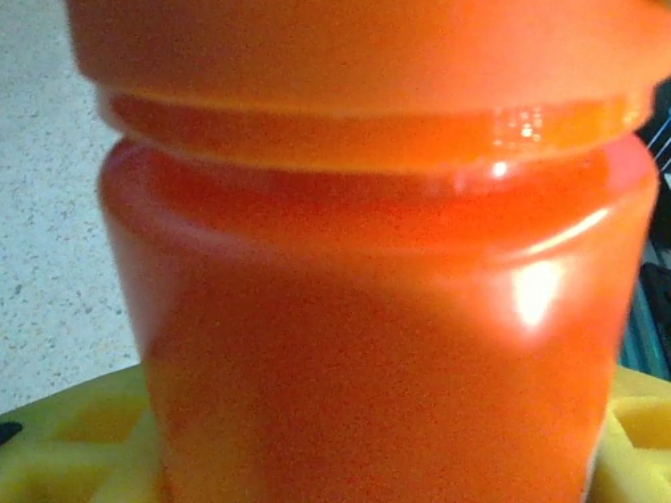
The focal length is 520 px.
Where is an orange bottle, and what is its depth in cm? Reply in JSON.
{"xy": [375, 78], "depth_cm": 3.9}
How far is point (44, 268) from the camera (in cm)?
33.1
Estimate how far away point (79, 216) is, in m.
0.370
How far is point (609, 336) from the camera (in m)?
0.052
